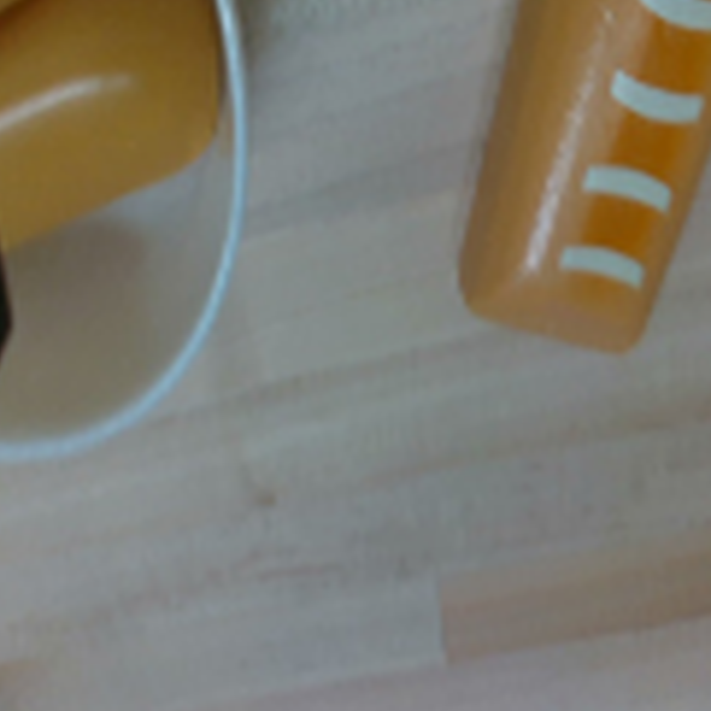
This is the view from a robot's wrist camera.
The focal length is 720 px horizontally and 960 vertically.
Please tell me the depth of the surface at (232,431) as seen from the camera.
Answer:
22.1 centimeters
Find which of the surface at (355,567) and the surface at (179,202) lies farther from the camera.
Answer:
the surface at (355,567)
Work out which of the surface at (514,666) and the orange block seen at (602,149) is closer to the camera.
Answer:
the orange block seen at (602,149)
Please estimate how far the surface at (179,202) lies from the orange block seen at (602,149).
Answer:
9.3 centimeters
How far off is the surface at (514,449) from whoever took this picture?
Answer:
22.7 centimeters
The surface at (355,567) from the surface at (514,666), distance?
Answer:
7.3 centimeters
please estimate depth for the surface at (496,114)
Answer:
17.3 centimeters
